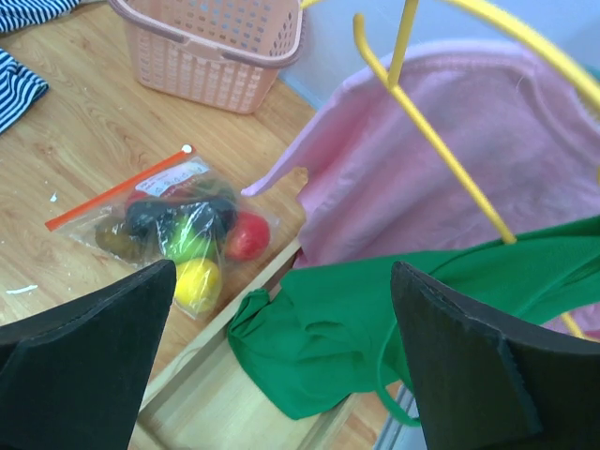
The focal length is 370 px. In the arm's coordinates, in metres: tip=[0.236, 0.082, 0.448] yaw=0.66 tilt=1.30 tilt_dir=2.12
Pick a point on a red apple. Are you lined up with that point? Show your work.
Red apple: pixel (248, 238)
Spot straight below the gripper: (188, 347)
Gap right in the picture ≈ 0.067 m
Gap up in the picture ≈ 0.153 m
Picture right, in the arm's axes = (cos(yaw), sin(yaw)) = (cos(0.66), sin(0.66)) = (0.790, 0.613)
Picture up, in the arm's axes = (-sin(yaw), cos(yaw)) = (-0.613, 0.790)
Move = gap right * picture right + gap up * picture up = 0.067 * (0.790, 0.613) + 0.153 * (-0.613, 0.790) = (-0.041, 0.162) m
Goal = tip + move = (0.236, 0.082) + (-0.041, 0.162) = (0.195, 0.244) m
Distance to move = sqrt((-0.041)^2 + 0.162^2) = 0.167 m
Lined up (within 0.02 m)? 0.167 >= 0.02, so no
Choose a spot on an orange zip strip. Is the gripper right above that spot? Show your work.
Orange zip strip: pixel (57, 222)
Spot straight below the gripper: (188, 347)
Gap right in the picture ≈ -0.185 m
Gap up in the picture ≈ 0.148 m
Picture right, in the arm's axes = (cos(yaw), sin(yaw)) = (cos(0.66), sin(0.66)) = (0.790, 0.613)
Picture up, in the arm's axes = (-sin(yaw), cos(yaw)) = (-0.613, 0.790)
Move = gap right * picture right + gap up * picture up = -0.185 * (0.790, 0.613) + 0.148 * (-0.613, 0.790) = (-0.237, 0.004) m
Goal = tip + move = (0.236, 0.082) + (-0.237, 0.004) = (-0.001, 0.086) m
Distance to move = sqrt((-0.237)^2 + 0.004^2) = 0.237 m
Lined up (within 0.02 m)? 0.237 >= 0.02, so no
